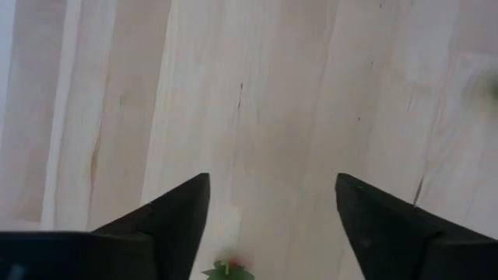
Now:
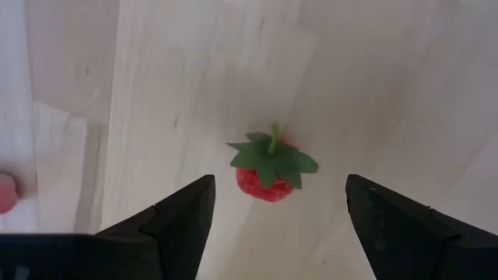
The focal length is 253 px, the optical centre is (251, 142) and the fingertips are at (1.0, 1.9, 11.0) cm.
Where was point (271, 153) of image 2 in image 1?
[227, 274]
